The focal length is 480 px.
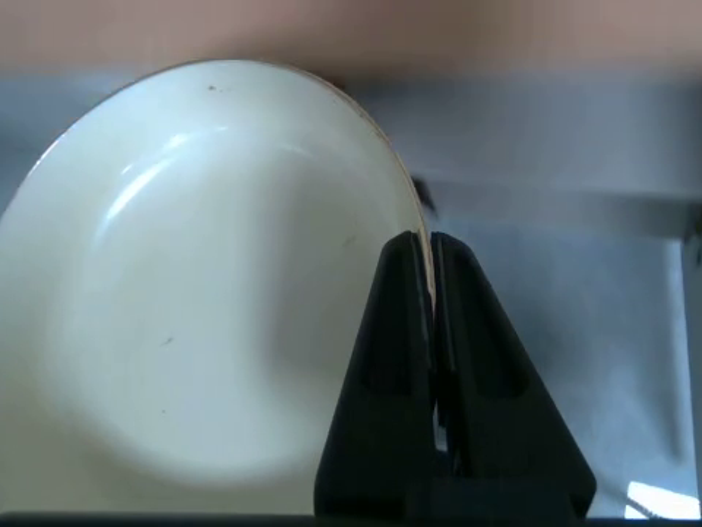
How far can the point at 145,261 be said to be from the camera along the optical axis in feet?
0.56

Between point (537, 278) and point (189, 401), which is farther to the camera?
point (537, 278)

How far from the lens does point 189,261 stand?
171 millimetres

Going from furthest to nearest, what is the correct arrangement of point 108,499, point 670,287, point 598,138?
point 670,287
point 598,138
point 108,499

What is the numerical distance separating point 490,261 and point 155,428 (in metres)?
0.79

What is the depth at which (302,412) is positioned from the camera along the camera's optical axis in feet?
0.50

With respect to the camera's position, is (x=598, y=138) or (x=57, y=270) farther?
(x=598, y=138)

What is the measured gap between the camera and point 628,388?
2.515ft

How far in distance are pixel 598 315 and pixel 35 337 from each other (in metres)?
0.83

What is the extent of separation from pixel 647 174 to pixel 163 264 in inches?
17.67

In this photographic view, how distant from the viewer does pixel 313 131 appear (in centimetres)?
15.1

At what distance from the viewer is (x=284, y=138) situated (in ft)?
0.52

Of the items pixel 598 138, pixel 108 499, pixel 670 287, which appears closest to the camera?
pixel 108 499

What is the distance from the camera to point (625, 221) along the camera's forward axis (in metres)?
0.67

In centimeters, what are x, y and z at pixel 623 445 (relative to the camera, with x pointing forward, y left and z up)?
(76.7, -46.2, -30.9)

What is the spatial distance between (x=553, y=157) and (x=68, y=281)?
452 millimetres

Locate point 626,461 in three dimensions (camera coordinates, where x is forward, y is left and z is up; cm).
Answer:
(76.4, -46.6, -33.5)

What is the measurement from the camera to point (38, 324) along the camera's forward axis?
0.16m

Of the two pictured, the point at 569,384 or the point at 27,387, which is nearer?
the point at 27,387

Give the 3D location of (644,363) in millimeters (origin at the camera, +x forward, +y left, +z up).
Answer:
(757, -492, -168)

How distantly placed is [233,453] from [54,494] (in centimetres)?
5.0

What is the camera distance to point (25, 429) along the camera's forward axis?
15.0cm
